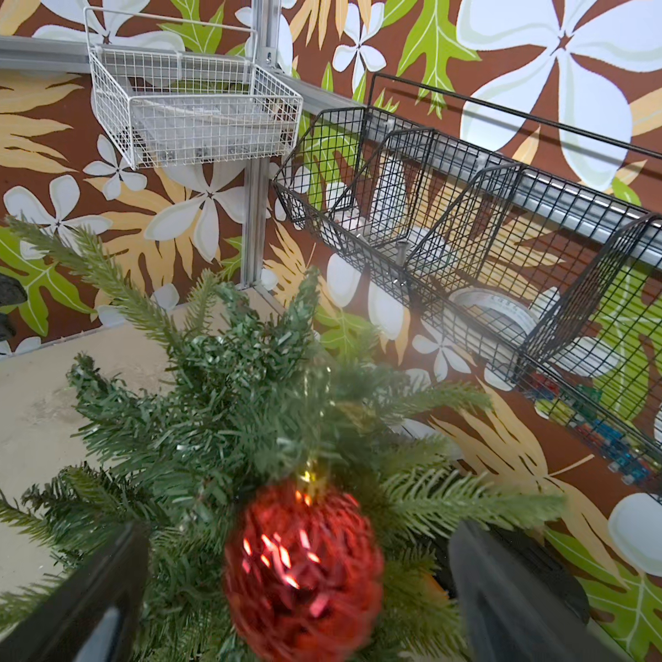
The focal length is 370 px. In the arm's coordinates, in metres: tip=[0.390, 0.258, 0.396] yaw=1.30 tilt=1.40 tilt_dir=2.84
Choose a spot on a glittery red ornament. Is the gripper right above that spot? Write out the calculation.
Glittery red ornament: pixel (305, 561)
Where the gripper would land: (286, 589)
Error right in the image ≈ 0.005 m
Error up in the image ≈ 0.005 m
Image right, in the arm's axes = (cos(yaw), sin(yaw)) = (cos(1.30), sin(1.30)) = (0.267, 0.964)
Image up, in the arm's axes = (-sin(yaw), cos(yaw)) = (-0.964, 0.267)
Move = error right * image right + error up * image up = 0.005 * (0.267, 0.964) + 0.005 * (-0.964, 0.267) = (-0.003, 0.006) m
New position = tip + move = (0.390, 0.258) + (-0.003, 0.006) = (0.387, 0.264) m
Distance to move = sqrt((-0.003)^2 + 0.006^2) = 0.007 m
Lined up (within 0.02 m)? 0.007 < 0.02, so yes
